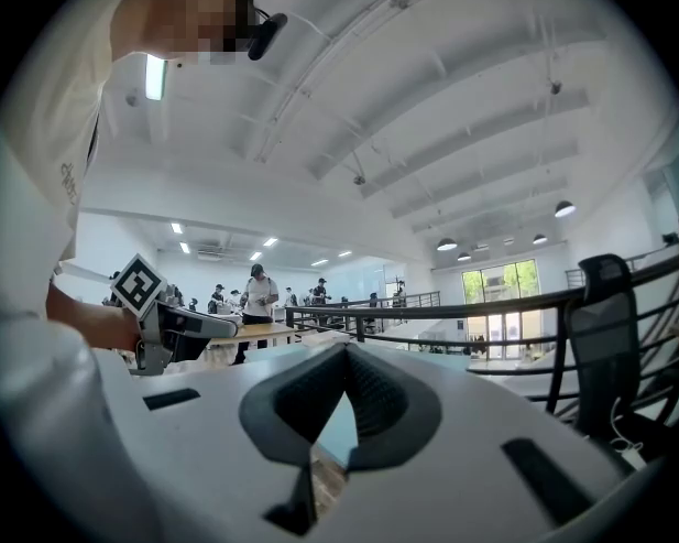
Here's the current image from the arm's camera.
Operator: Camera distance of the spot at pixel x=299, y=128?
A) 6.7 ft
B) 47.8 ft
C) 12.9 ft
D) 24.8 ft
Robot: A
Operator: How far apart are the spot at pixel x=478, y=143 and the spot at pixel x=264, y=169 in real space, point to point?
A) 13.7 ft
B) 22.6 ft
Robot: A
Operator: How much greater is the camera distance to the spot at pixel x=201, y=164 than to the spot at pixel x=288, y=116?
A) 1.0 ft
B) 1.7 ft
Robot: A
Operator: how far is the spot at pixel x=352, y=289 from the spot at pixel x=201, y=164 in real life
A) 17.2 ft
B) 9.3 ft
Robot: A
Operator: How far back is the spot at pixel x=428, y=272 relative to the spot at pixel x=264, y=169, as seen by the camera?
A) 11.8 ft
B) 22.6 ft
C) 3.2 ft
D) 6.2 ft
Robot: A
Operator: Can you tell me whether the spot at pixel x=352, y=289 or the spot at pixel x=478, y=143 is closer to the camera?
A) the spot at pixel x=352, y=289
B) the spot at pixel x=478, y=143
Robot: B
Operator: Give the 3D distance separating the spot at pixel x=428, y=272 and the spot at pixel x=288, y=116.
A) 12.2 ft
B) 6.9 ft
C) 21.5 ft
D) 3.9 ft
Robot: C
